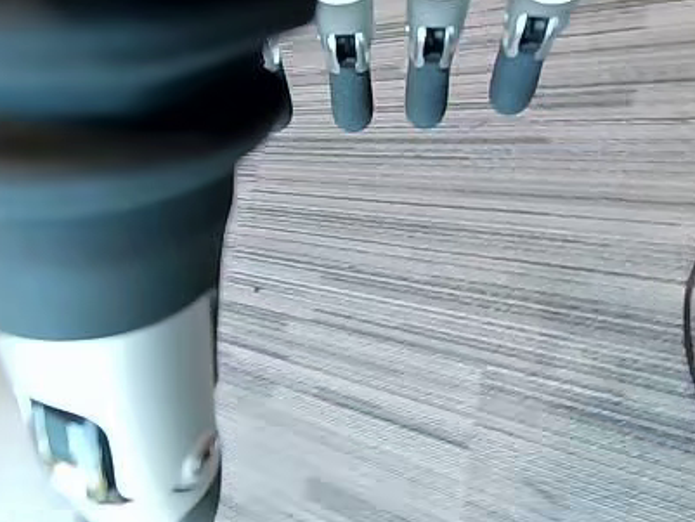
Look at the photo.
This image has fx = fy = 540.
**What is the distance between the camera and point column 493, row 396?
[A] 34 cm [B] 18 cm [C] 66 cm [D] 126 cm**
C

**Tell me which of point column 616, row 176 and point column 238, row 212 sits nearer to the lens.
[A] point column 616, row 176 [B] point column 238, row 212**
A

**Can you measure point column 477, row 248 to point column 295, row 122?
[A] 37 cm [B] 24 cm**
A

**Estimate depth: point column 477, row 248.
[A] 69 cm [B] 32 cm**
A

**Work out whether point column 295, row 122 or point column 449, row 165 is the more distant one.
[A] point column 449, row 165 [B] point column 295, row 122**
B

